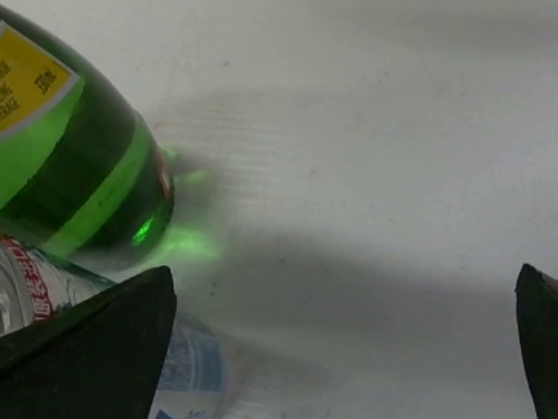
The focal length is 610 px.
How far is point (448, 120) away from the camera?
0.256m

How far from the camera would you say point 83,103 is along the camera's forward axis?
0.180m

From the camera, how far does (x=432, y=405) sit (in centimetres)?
22.3

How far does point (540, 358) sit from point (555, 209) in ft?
0.437

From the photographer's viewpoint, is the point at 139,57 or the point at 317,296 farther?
the point at 139,57

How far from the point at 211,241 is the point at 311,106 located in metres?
0.073

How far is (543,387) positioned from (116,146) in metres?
0.144

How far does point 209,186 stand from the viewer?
26.4 centimetres

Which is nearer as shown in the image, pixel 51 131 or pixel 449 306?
pixel 51 131

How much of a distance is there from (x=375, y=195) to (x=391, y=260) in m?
0.028

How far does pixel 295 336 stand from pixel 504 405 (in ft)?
0.276

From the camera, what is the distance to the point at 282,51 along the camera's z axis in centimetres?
27.9

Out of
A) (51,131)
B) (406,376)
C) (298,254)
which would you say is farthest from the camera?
(298,254)

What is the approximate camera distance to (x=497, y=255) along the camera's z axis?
235 mm

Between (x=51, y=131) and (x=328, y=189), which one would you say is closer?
(x=51, y=131)

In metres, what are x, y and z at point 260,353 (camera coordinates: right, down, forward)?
(-0.007, 0.056, 0.239)

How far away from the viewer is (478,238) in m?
0.238

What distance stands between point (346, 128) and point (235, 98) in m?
0.052

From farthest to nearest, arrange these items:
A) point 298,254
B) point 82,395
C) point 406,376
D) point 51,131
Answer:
point 298,254
point 406,376
point 51,131
point 82,395

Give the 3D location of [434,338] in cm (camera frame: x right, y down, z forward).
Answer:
(6.0, 5.0, 23.0)

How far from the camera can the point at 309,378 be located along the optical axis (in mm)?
233

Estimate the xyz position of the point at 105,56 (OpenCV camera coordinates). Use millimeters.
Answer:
(-79, -71, 292)

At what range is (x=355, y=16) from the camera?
27.8 cm
